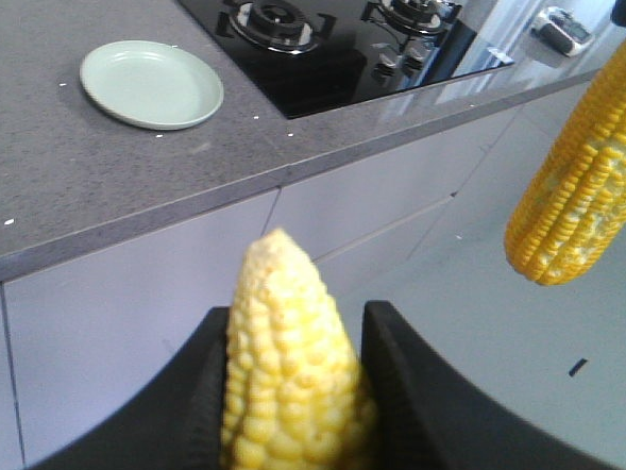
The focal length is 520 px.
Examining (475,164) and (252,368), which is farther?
(475,164)

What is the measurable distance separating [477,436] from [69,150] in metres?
0.663

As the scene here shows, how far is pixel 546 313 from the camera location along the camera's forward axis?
201.9cm

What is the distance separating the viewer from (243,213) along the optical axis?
2.574ft

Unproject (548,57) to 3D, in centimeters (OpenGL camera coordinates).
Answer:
(61.1, 46.0, -136.6)

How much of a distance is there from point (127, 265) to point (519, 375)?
147.8 centimetres

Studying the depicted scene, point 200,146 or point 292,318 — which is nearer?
point 292,318

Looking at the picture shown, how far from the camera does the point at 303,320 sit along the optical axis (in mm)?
93

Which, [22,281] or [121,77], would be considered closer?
[22,281]

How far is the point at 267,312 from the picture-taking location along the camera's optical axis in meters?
0.092

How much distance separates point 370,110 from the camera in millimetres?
921

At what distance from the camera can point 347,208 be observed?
1045mm

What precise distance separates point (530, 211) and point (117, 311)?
2.076ft

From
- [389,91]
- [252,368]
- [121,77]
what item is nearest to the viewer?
[252,368]

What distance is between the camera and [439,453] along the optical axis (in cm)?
6.6

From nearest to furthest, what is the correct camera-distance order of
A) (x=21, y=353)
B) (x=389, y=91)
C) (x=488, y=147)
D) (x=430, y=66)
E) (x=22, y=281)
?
1. (x=22, y=281)
2. (x=21, y=353)
3. (x=389, y=91)
4. (x=430, y=66)
5. (x=488, y=147)

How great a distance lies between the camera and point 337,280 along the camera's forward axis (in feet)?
4.602

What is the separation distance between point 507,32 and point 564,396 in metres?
1.167

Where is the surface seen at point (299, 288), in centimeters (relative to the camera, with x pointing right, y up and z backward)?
(-0.2, -1.0, -9.6)

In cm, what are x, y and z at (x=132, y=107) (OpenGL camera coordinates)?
(-25.0, 17.6, -71.5)

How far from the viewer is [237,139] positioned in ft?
2.473

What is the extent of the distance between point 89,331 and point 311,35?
65.5 cm

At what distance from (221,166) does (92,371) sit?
41.4cm
